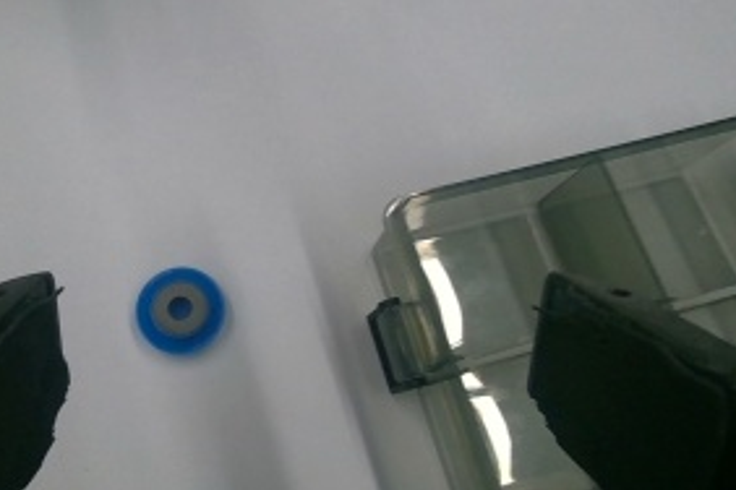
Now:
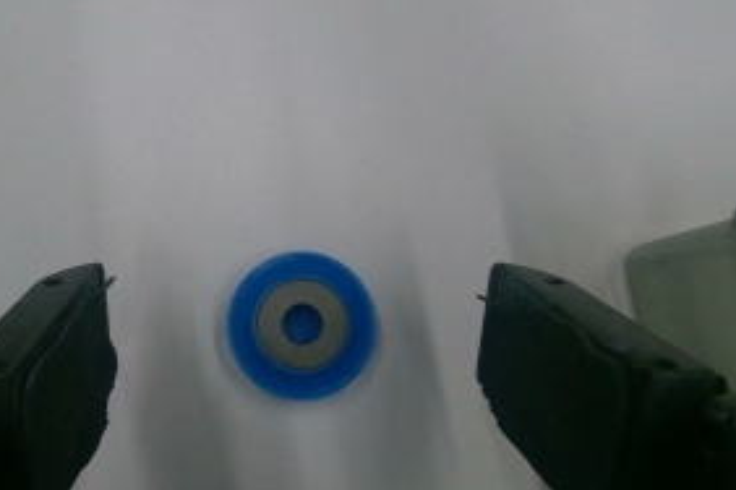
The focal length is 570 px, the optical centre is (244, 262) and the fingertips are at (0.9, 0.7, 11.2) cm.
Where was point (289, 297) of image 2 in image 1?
[171, 293]
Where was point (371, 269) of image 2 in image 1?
[223, 275]
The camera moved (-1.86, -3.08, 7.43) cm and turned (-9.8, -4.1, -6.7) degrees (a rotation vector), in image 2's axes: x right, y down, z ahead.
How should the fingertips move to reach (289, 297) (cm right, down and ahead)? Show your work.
In image 1: (171, 293)
Lens distortion: small
Corrected for the turn = (171, 293) rotated by (9.8, 4.1, 6.7) degrees = (214, 189)
Parallax in y = 189 - 297 = -108 px
Pixels from centre = 189 - 262 = -73 px
Depth = (focal length * move down - pixels from centre * move ahead) / parallax = (570 * (-3.08) - (-73) * 7.43) / (-108) = (-1755.6 - (-542.39)) / (-108) = -1213.21 / (-108) = 11.2 cm
Right of the camera = (x - centre x) * depth / focal length = (289 - 244) * 11.2 / 570 = 0.9 cm
Down from the camera = (y - centre y) * depth / focal length = (297 - 262) * 11.2 / 570 = 0.7 cm
Offset = (right, down, depth) - fingertips = (0.9, 0.7, 11.2) - (0.9, 0.7, 11.2) = (0.0, 0.0, 0.0) cm
Between the fingers? yes
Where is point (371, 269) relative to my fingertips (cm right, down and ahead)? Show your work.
In image 1: (223, 275)
Lens distortion: small
Corrected for the turn = (223, 275) rotated by (9.8, 4.1, 6.7) degrees = (268, 177)
Parallax in x = 268 - 371 = -103 px
Pixels from centre = 268 - 244 = 24 px
Depth = (focal length * move right - pixels from centre * move ahead) / parallax = (570 * (-1.86) - 24 * 7.43) / (-103) = (-1060.2 - 178.32) / (-103) = -1238.52 / (-103) = 12.0 cm
Right of the camera = (x - centre x) * depth / focal length = (371 - 244) * 12.0 / 570 = 2.7 cm
Down from the camera = (y - centre y) * depth / focal length = (269 - 262) * 12.0 / 570 = 0.1 cm
Offset = (right, down, depth) - fingertips = (2.7, 0.1, 12.0) - (0.9, 0.7, 11.2) = (1.8, -0.6, 0.8) cm
Between the fingers? maybe
